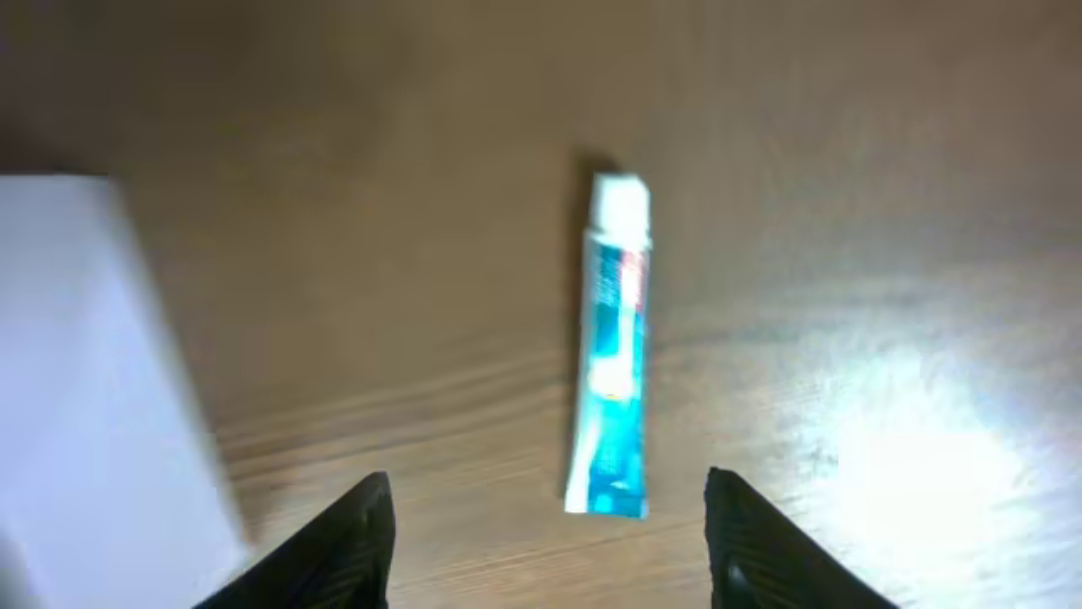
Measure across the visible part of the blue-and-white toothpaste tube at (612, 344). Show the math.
Physical span ≈ 2.5 cm
Edges: (580, 344), (646, 345)
Span in the image = sqrt((646 - 580)^2 + (345 - 344)^2) = 66 px
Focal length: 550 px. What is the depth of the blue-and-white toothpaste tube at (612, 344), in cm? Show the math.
Depth = focal length * physical span / span in the image = 550 * 2.5 / 66 = 20.8 cm
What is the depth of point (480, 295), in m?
0.226
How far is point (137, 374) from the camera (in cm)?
23.3
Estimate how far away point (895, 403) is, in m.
0.222
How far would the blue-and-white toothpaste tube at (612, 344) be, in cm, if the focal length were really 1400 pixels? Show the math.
Depth = focal length * physical span / span in the image = 1400 * 2.5 / 66 = 53.0 cm
